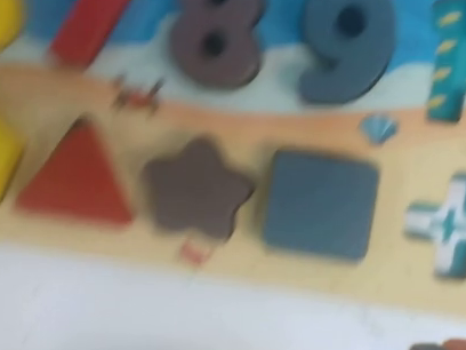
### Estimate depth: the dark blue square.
21.9 cm

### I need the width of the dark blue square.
3.3 cm

